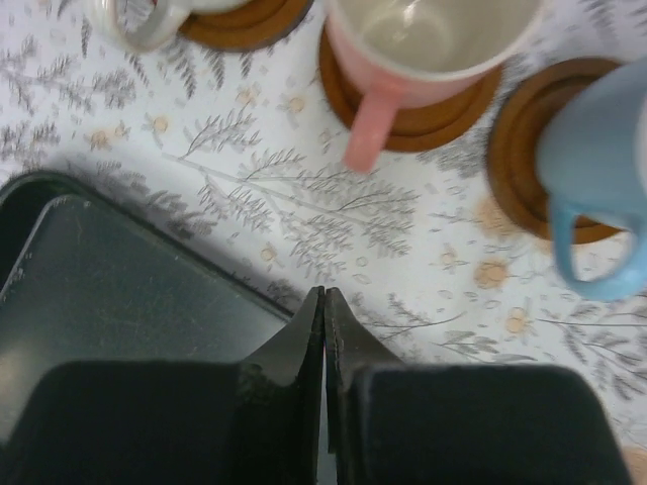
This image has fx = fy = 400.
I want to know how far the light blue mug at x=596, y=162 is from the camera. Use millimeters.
Approximately 166mm

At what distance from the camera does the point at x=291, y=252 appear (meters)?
Approximately 0.259m

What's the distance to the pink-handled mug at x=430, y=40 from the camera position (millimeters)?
Approximately 230mm

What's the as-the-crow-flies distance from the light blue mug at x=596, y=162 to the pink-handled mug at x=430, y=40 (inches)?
Approximately 4.7in

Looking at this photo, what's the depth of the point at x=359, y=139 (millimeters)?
Approximately 154mm

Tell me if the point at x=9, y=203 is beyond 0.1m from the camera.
Yes

